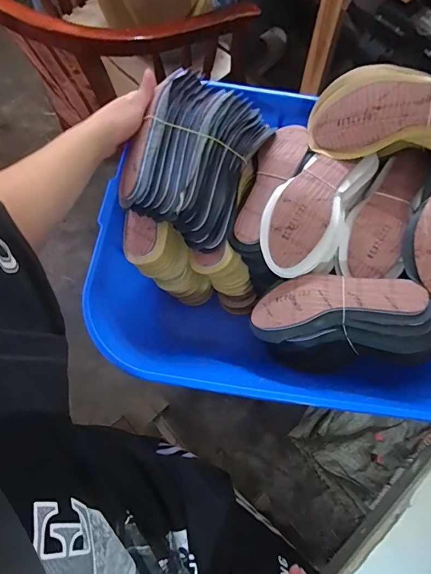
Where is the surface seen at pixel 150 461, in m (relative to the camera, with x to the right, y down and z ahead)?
(-0.084, 0.228, 0.464)

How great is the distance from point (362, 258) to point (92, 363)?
0.944 meters

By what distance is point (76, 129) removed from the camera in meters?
0.486

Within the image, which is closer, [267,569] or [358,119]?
[267,569]

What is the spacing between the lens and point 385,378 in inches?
22.88

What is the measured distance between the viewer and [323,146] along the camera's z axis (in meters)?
0.566

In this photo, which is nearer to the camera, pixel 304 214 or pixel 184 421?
pixel 304 214

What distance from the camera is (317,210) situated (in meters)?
0.522

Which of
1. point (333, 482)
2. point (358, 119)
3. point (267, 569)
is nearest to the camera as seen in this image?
point (267, 569)

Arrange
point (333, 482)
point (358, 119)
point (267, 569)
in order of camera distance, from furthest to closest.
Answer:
point (333, 482) → point (358, 119) → point (267, 569)

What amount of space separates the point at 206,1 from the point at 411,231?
34.95 inches

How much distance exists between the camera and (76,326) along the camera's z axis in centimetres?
124.6

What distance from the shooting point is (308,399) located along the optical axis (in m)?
0.482

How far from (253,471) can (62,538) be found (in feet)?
3.387

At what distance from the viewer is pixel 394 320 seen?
0.485 metres

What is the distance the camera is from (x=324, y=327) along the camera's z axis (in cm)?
51.9

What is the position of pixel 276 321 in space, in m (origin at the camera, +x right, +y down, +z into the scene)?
(0.088, 0.051, 0.530)

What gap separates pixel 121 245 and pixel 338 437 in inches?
36.50

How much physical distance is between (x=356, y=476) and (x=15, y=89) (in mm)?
1911

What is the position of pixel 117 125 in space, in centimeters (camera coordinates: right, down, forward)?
(-13.3, -21.5, 51.9)

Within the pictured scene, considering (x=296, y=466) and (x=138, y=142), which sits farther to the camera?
(x=296, y=466)

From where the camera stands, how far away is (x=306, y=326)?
506 millimetres

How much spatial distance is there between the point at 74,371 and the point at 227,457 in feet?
1.852
